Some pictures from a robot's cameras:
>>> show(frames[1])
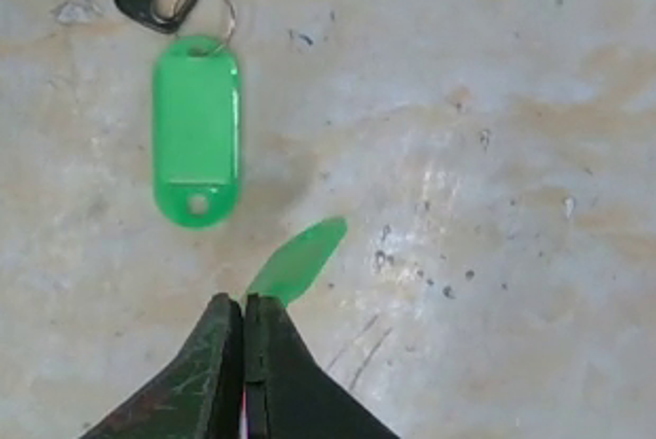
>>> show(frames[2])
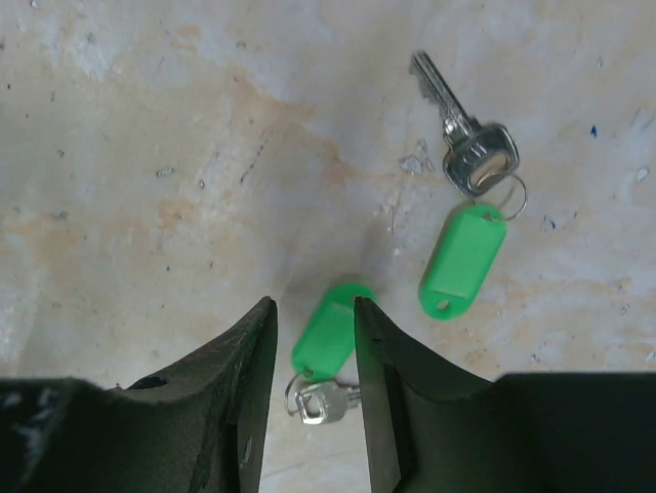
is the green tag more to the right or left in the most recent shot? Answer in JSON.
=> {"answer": "right"}
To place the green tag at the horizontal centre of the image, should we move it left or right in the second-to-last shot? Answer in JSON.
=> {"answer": "right"}
